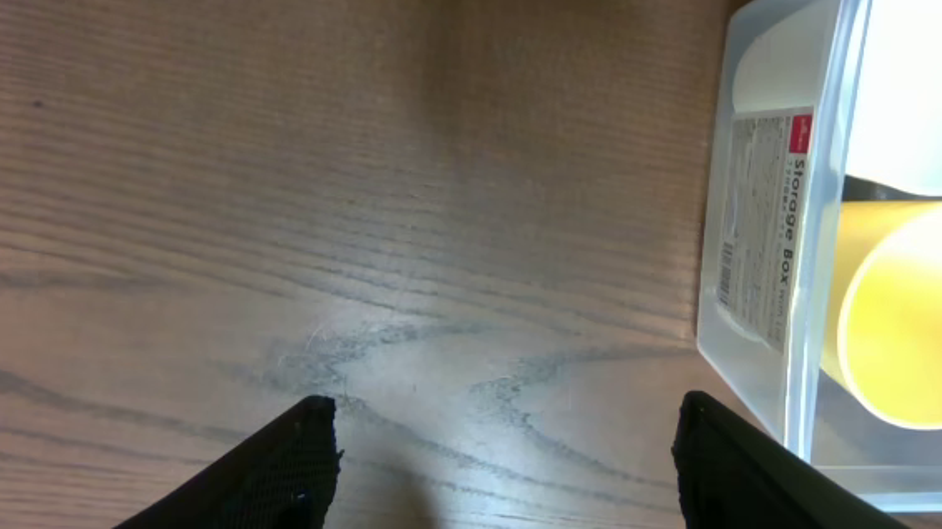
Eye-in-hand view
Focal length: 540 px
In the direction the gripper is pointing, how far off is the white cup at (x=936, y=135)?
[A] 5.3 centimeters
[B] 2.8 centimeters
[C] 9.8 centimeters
C

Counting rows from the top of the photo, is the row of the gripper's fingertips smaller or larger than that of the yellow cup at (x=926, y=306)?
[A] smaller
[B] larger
B

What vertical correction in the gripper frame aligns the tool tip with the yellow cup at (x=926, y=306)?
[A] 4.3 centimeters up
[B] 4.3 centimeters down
B

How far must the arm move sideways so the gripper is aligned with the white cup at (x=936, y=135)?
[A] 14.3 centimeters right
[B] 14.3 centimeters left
A

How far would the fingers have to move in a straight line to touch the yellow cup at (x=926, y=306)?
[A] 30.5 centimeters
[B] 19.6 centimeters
B

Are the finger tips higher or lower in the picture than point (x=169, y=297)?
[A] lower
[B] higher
A

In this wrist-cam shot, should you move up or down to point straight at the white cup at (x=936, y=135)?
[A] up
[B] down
A

